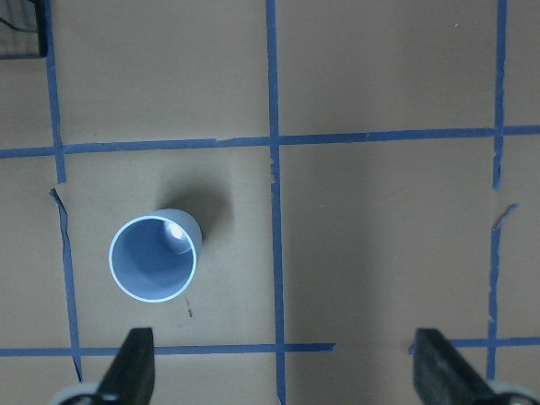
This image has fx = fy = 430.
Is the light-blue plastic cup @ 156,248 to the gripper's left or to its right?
left
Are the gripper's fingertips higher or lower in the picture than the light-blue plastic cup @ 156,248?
lower
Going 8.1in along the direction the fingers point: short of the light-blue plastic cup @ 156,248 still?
yes
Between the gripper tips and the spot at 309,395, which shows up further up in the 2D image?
the gripper tips
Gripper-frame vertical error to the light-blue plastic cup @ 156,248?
1.9in down
